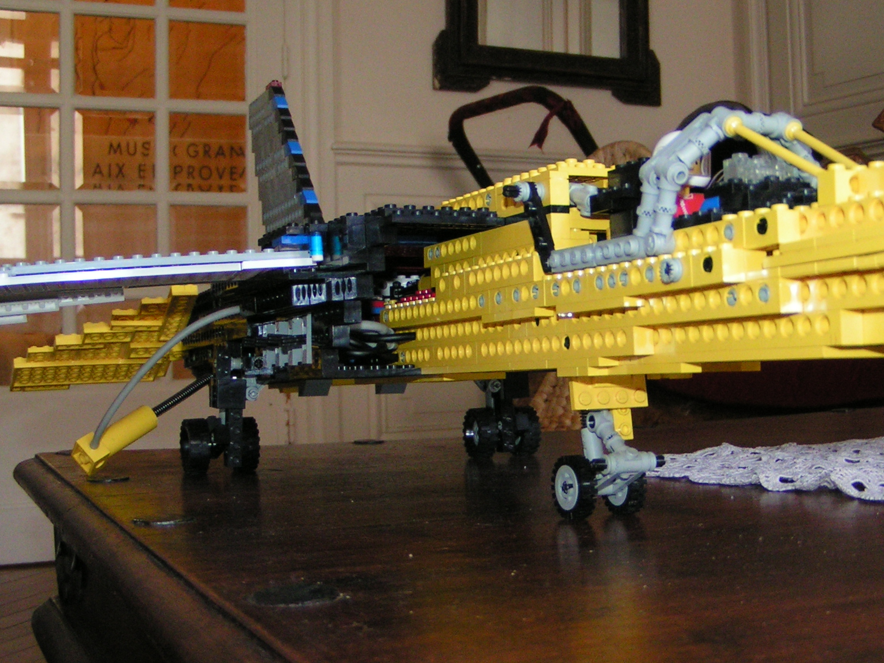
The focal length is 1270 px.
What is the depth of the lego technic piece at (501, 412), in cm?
77.0
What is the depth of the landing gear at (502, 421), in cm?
77.0
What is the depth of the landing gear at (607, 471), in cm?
48.6
